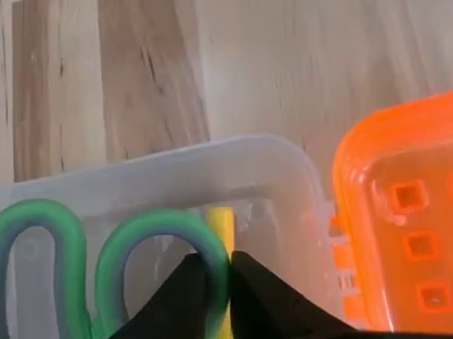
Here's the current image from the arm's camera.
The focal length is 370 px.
Input: State the lateral offset of the green-handled scissors near column 73, row 271 with respect to the gripper tips. In centimetres, please. A rough figure will do. Answer in JSON. Count left as positive.
Output: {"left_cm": 4}
Input: What's the depth of the green-handled scissors near column 73, row 271 in this frame, in centimetres? A rough figure will do. Answer in JSON.
Output: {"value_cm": 11}
Input: How much space is there between your fingertips and the yellow pencil near column 225, row 220, in centimetres? A rough figure will do. Answer in JSON.
Output: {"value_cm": 2}
